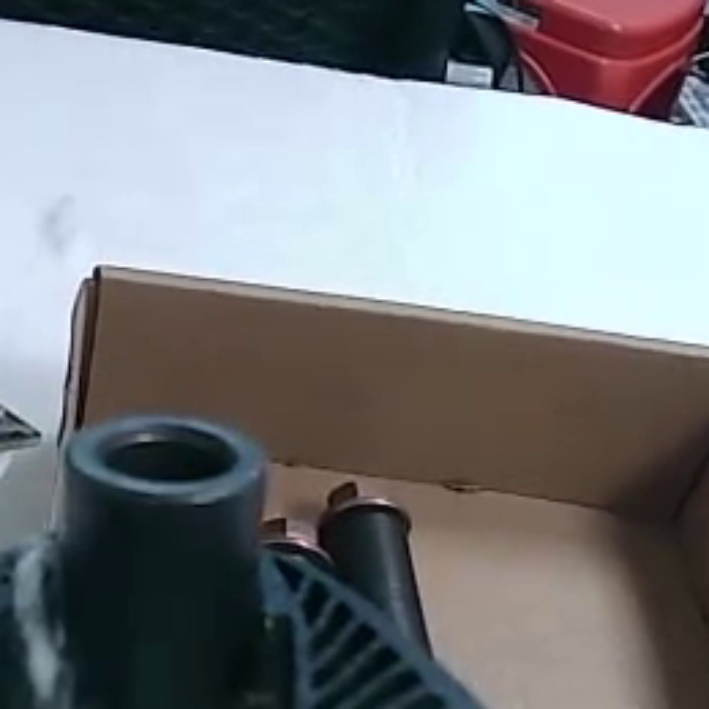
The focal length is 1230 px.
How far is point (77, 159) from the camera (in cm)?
39.6
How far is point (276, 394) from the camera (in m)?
0.290
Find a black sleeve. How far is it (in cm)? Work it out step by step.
Pixel: (159, 595)
Edges: (20, 624), (265, 624)
Span in the image = 265 − 20 = 245 px
True span ≈ 2.4 cm
Distance = focal length × true span ÷ span in the image = 1230 × 2.4 ÷ 245 = 12.0 cm
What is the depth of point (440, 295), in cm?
37.0
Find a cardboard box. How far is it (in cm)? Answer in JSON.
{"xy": [391, 364], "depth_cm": 28.3}
